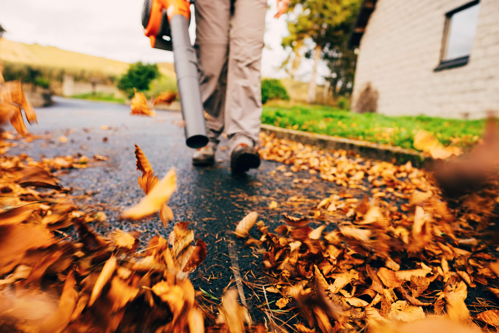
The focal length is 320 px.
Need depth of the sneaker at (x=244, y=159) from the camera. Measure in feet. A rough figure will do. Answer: 5 feet
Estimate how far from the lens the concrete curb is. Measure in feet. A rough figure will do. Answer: 7 feet
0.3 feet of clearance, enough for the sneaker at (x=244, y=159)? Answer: Nope
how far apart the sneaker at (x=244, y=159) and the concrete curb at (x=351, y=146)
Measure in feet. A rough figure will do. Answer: 4 feet
